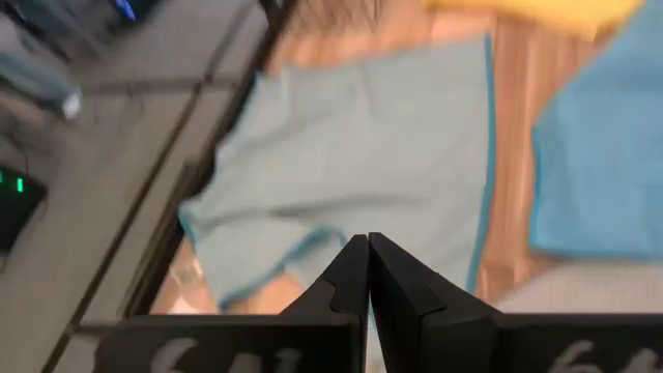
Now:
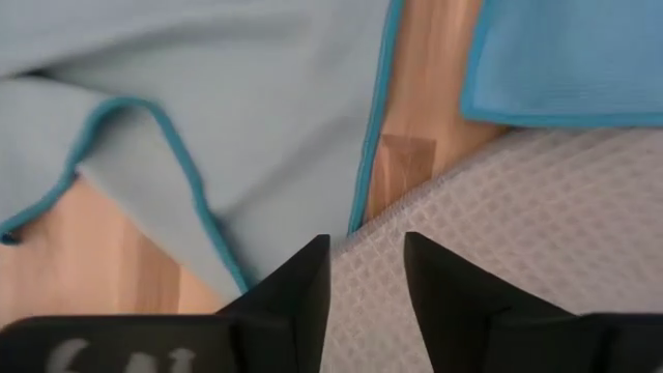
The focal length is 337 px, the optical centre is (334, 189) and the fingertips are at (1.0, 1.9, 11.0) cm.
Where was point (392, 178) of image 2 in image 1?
[488, 285]
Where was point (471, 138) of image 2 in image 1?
[536, 264]
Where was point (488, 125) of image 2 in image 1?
[546, 258]
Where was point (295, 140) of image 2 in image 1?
[426, 258]
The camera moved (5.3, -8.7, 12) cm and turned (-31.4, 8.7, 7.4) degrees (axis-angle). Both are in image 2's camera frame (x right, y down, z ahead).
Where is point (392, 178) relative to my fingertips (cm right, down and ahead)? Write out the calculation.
In image 1: (488, 285)
Lens distortion: small
With the camera's turn undone = (488, 285) rotated by (31.4, -8.7, -7.4) degrees = (429, 79)
Disparity in y = 79 - 178 = -99 px
Pixels from centre = 79 - 189 = -110 px
Depth = (focal length * move down - pixels from centre * move ahead) / disparity = (337 * (-8.7) - (-110) * 12) / (-99) = (-2931.9 - (-1320)) / (-99) = -1611.9 / (-99) = 16.3 cm
Right of the camera = (x - centre x) * depth / focal length = (392 - 334) * 16.3 / 337 = 2.8 cm
Down from the camera = (y - centre y) * depth / focal length = (178 - 189) * 16.3 / 337 = -0.5 cm
From the fingertips = (right, down, depth) - fingertips = (2.8, -0.5, 16.3) - (1.0, 1.9, 11.0) = (1.8, -2.4, 5.3) cm
Is that point where the fingertips would close? no
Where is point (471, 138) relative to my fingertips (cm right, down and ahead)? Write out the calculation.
In image 1: (536, 264)
Lens distortion: small
With the camera's turn undone = (536, 264) rotated by (31.4, -8.7, -7.4) degrees = (475, 52)
Disparity in y = 52 - 138 = -86 px
Pixels from centre = 52 - 189 = -137 px
Depth = (focal length * move down - pixels from centre * move ahead) / disparity = (337 * (-8.7) - (-137) * 12) / (-86) = (-2931.9 - (-1644)) / (-86) = -1287.9 / (-86) = 15.0 cm
Right of the camera = (x - centre x) * depth / focal length = (471 - 334) * 15.0 / 337 = 6.1 cm
Down from the camera = (y - centre y) * depth / focal length = (138 - 189) * 15.0 / 337 = -2.3 cm
From the fingertips = (right, down, depth) - fingertips = (6.1, -2.3, 15.0) - (1.0, 1.9, 11.0) = (5.1, -4.2, 4.0) cm
Is that point where the fingertips would close? no
